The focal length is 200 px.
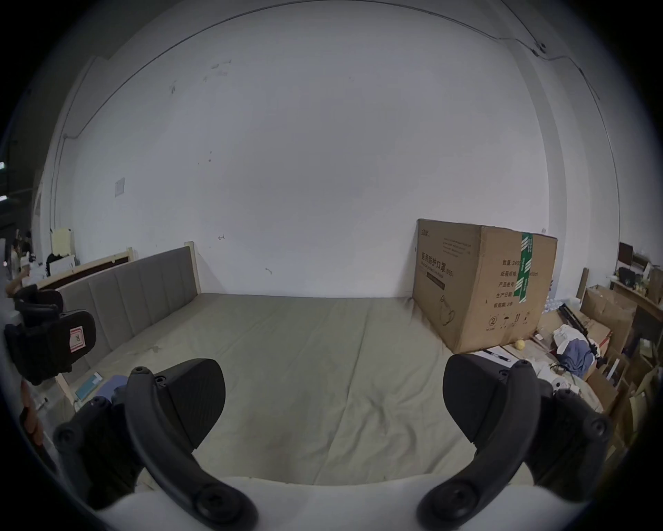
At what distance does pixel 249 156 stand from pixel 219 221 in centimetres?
45.9

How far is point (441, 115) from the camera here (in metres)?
0.907

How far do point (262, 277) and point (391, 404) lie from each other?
3.411 feet

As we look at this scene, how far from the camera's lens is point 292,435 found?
35.1cm

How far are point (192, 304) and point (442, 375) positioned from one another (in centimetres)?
136.6

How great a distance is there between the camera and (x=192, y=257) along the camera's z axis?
1.160 meters

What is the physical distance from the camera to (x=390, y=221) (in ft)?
3.641

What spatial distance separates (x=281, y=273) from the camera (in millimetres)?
1210

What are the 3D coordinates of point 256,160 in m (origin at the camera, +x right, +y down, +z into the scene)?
(-0.465, -0.647, 1.047)

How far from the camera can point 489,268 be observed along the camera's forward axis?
1.748 ft

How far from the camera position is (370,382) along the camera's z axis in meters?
0.532

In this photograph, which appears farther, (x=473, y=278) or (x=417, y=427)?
(x=473, y=278)

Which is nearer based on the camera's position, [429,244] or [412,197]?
[429,244]

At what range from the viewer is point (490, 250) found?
1.703ft

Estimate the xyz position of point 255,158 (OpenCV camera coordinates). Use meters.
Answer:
(-0.472, -0.666, 1.043)

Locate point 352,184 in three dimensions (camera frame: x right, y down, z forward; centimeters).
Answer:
(11.9, -47.1, 106.7)

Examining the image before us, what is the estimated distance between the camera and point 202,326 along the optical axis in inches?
31.50

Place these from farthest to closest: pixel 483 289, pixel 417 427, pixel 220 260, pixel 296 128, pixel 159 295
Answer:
1. pixel 220 260
2. pixel 296 128
3. pixel 159 295
4. pixel 483 289
5. pixel 417 427

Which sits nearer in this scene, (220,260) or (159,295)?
(159,295)

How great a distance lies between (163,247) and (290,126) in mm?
1317

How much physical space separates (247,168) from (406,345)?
4.218ft

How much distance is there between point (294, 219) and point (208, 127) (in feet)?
3.194

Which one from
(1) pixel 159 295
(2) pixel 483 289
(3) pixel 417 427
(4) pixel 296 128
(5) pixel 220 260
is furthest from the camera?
(5) pixel 220 260
